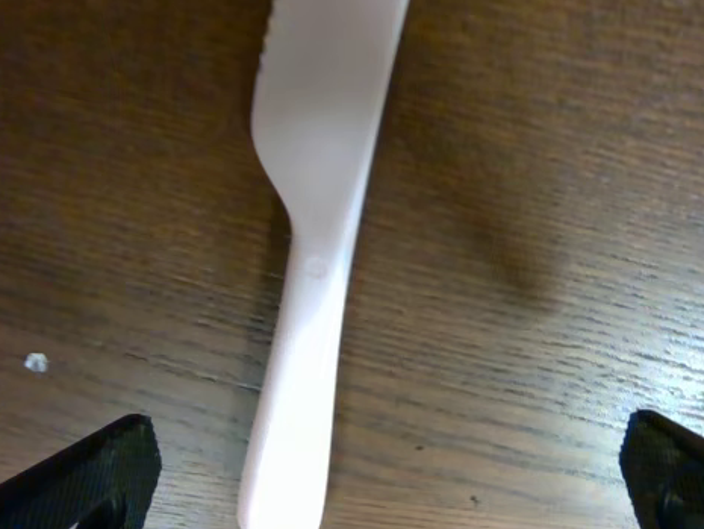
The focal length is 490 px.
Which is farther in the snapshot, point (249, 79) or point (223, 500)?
point (223, 500)

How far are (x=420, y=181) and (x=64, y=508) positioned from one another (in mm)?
78

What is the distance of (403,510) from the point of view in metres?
0.134

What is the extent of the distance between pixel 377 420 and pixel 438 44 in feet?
0.281

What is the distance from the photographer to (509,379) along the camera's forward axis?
11.4 centimetres

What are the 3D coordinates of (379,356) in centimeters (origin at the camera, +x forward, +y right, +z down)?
(11.4, 0.6, 2.1)

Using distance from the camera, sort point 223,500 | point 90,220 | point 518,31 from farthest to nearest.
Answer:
point 223,500
point 90,220
point 518,31

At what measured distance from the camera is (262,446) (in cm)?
11.9

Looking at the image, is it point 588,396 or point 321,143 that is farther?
point 588,396

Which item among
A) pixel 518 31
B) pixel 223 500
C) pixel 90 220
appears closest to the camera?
pixel 518 31

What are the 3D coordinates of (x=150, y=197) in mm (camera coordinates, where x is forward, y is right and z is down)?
(102, -40, -13)

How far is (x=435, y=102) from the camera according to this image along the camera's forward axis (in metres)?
0.089

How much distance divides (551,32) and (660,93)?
24 mm

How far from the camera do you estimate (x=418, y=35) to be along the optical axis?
85mm

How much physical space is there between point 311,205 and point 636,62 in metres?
0.064

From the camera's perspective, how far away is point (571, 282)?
4.02 inches

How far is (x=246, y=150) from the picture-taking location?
96 mm

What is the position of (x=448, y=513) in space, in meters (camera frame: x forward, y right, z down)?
(0.134, 0.027, 0.069)

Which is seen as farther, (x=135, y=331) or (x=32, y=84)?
(x=135, y=331)

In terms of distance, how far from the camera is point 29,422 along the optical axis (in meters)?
0.130

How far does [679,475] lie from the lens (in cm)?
7.3

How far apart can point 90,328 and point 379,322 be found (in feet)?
0.215

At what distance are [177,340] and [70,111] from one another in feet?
0.169
